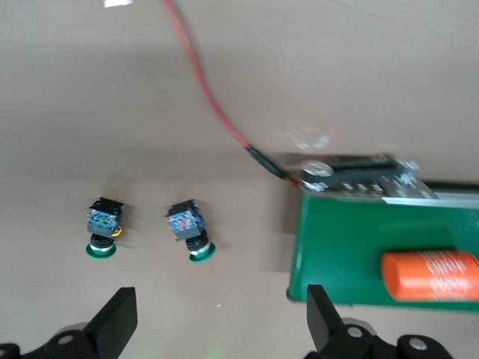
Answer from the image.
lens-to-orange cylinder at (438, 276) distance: 0.29 m
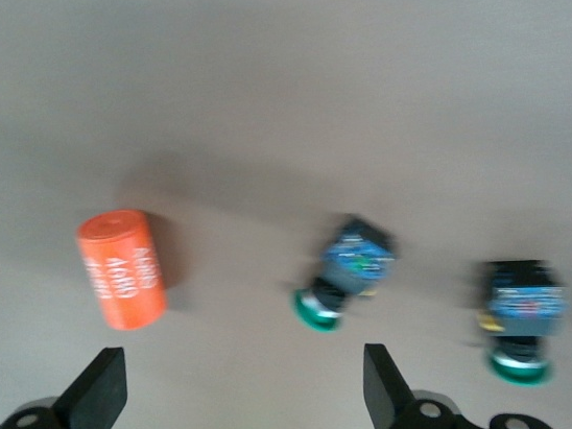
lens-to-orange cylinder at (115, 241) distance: 0.27 m
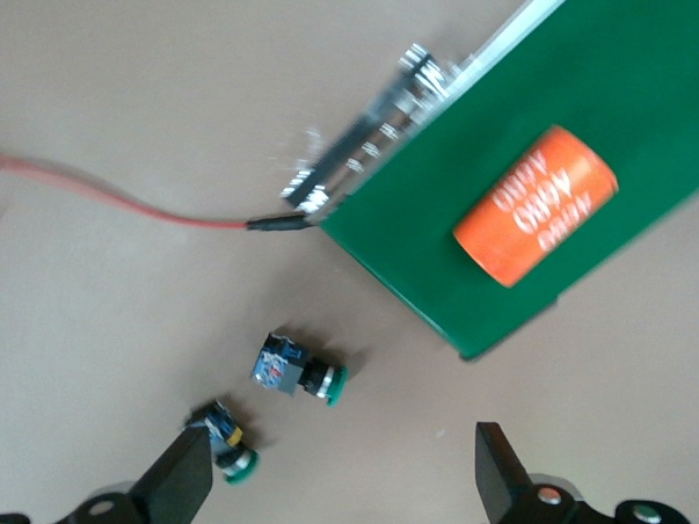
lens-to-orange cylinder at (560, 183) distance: 0.24 m
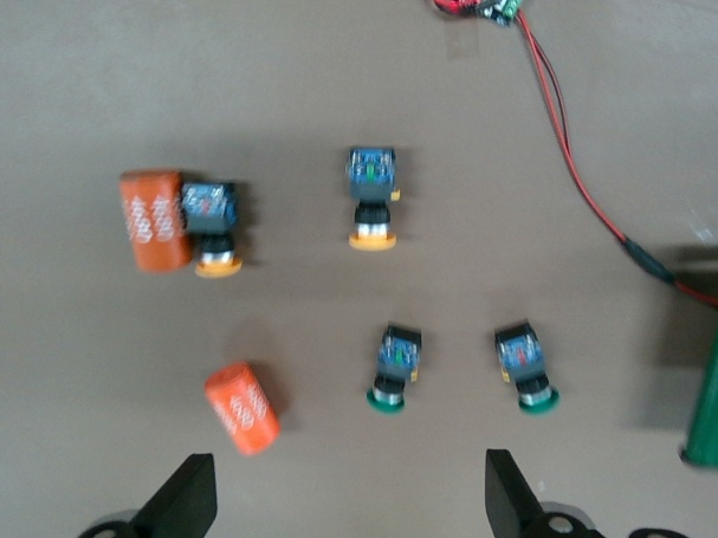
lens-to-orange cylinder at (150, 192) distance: 0.36 m
